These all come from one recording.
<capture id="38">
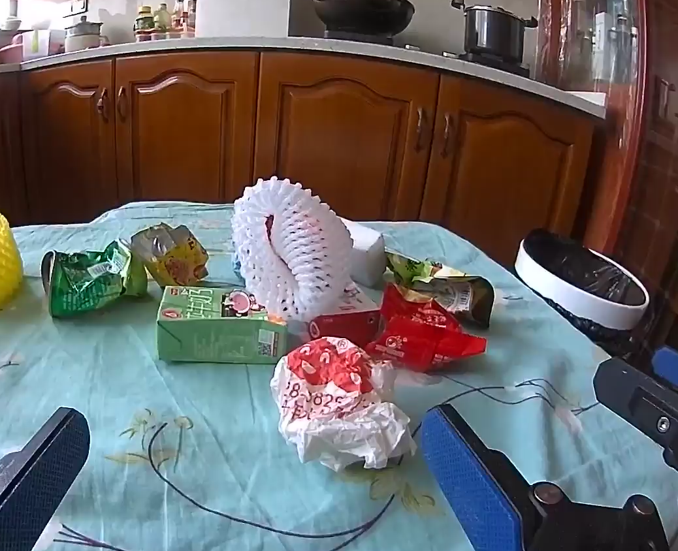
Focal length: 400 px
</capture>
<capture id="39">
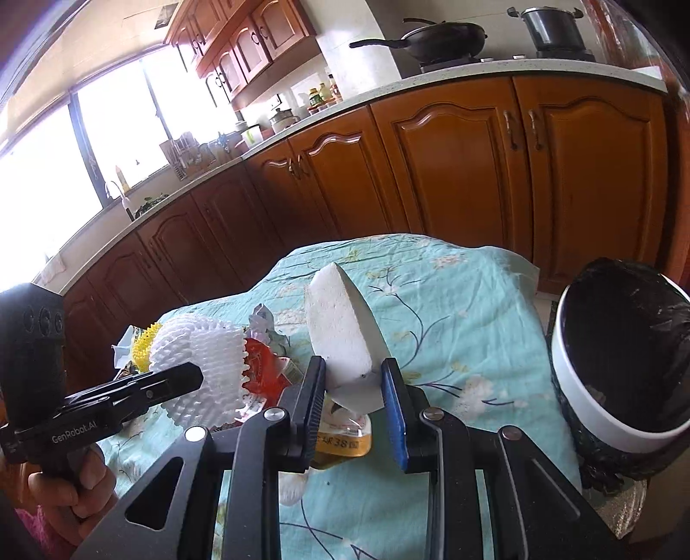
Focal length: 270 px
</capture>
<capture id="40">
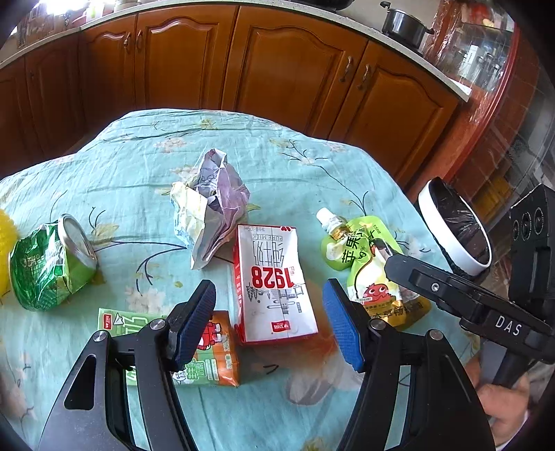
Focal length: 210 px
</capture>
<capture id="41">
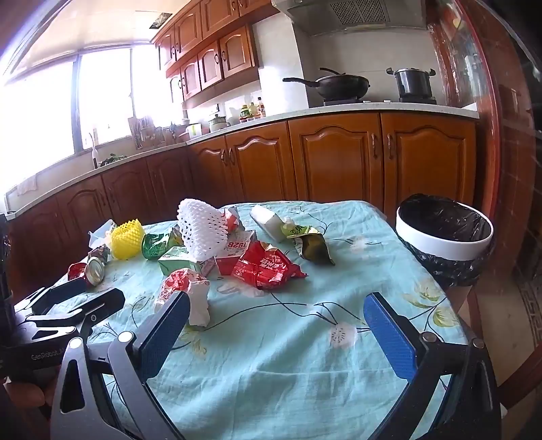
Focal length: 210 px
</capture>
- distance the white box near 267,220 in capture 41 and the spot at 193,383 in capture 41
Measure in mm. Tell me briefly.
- 262 millimetres
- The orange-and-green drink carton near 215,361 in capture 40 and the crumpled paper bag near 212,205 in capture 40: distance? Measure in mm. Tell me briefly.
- 102 millimetres
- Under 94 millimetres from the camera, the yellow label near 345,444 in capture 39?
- No
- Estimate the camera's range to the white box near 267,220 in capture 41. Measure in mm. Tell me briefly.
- About 342 millimetres from the camera.
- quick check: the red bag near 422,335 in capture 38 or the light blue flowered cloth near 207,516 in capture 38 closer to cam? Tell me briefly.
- That's the light blue flowered cloth.
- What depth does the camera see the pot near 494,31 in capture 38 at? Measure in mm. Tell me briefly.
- The pot near 494,31 in capture 38 sits about 1010 millimetres away.
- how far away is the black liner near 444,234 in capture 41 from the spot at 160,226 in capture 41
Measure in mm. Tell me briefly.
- About 751 millimetres apart.
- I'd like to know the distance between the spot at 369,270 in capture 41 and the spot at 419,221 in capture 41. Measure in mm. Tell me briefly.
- 226 millimetres
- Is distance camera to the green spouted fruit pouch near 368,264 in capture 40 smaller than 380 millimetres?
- Yes
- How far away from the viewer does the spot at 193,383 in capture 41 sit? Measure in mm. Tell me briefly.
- Somewhere near 138 millimetres.
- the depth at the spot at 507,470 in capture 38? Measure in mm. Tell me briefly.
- It's roughly 81 millimetres from the lens.
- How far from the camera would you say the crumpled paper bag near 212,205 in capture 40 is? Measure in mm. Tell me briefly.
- It's 146 millimetres away.
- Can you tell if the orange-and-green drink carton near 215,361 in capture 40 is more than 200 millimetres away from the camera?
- No
